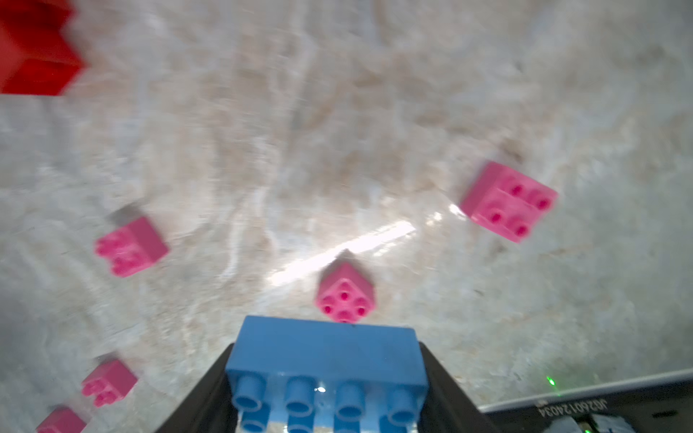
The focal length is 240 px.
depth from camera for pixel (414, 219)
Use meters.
0.161 meters from the camera.
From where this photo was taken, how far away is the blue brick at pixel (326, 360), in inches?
It's roughly 3.0 inches from the lens.
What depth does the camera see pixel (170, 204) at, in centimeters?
It's 17.8 centimeters away.
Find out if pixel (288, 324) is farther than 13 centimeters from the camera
No
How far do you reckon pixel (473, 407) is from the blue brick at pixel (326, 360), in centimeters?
I get 4.1 centimeters.
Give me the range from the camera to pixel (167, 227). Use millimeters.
Pixel (167, 227) sits about 185 millimeters away.
